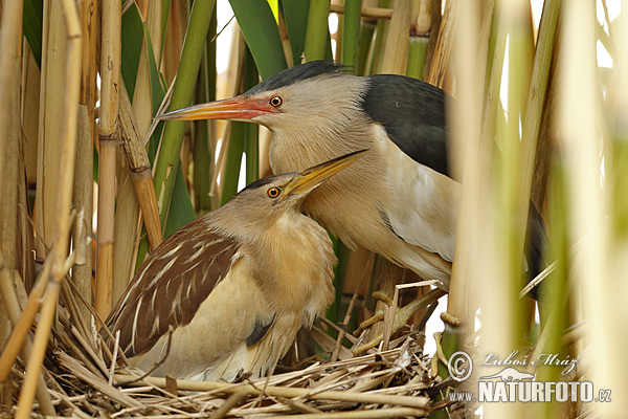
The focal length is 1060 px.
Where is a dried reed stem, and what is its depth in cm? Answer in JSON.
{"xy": [284, 393], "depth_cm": 48.2}
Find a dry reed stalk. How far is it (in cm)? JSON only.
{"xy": [139, 169], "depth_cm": 55.6}
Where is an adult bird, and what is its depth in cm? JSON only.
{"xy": [380, 180], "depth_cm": 60.3}
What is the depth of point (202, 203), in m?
0.665
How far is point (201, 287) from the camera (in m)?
0.575
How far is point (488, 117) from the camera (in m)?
0.415
